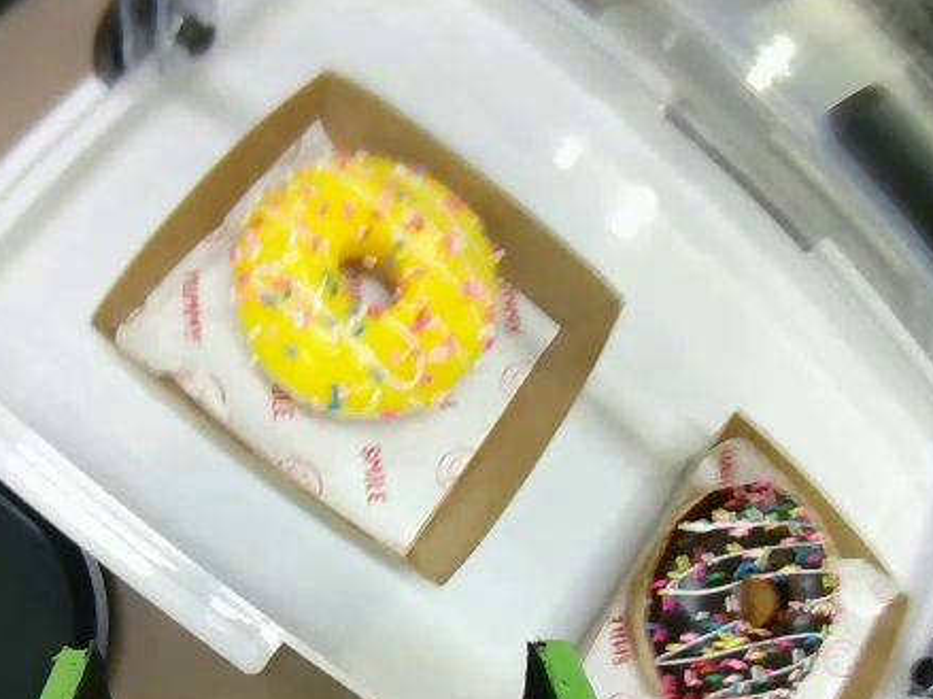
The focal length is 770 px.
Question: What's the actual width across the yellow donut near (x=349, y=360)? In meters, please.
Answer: 0.090 m

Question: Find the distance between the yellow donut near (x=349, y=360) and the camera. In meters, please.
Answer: 0.243 m

